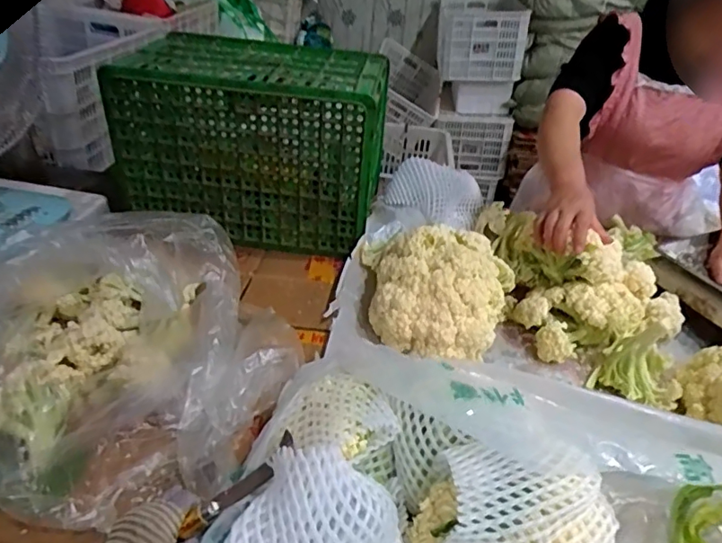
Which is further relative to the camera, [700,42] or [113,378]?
[700,42]

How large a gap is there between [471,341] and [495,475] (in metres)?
0.338

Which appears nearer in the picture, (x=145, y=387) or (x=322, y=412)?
(x=322, y=412)

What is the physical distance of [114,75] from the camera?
97.5cm

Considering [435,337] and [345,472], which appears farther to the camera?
[435,337]

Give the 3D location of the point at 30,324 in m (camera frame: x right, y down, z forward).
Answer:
(-0.437, 0.069, 0.683)

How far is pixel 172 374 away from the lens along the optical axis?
673mm

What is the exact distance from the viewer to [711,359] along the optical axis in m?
0.776

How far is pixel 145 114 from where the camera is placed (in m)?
1.040

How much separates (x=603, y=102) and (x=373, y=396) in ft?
3.031

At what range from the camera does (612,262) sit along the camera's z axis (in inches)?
33.27

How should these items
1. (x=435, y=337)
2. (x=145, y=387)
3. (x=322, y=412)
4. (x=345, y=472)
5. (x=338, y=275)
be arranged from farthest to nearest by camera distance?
(x=338, y=275) > (x=435, y=337) > (x=145, y=387) > (x=322, y=412) > (x=345, y=472)

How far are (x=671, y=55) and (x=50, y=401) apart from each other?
1.261 metres

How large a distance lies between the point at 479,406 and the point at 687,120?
0.968 metres

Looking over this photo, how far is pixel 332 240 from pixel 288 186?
142mm

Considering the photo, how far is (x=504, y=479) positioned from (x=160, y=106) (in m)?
0.936

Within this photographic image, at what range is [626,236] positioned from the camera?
47.00 inches

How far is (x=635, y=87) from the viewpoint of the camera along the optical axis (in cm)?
111.0

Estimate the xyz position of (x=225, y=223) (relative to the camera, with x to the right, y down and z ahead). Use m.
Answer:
(-0.284, -0.101, 1.089)

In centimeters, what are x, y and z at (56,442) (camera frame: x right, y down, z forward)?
(-35.6, 20.0, 60.4)

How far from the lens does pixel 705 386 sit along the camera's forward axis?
0.750 m

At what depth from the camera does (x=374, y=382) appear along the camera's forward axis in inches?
23.17

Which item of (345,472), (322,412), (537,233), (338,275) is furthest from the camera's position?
(338,275)
